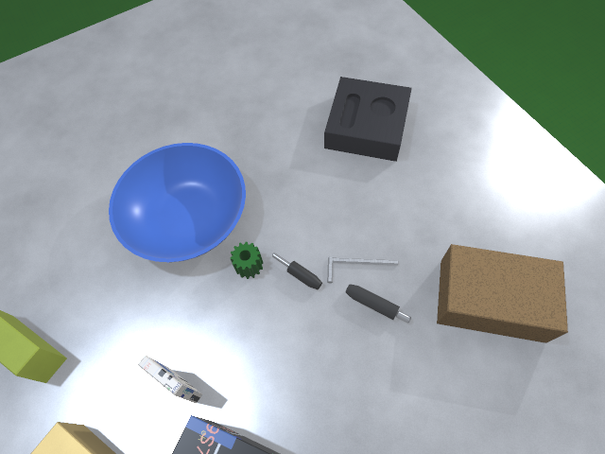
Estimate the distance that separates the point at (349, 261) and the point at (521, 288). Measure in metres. 0.126 m
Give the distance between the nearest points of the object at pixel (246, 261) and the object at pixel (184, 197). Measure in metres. 0.009 m
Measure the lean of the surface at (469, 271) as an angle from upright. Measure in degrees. 90 degrees
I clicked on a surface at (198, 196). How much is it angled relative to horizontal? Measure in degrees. 0 degrees
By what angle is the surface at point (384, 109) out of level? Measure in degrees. 0 degrees
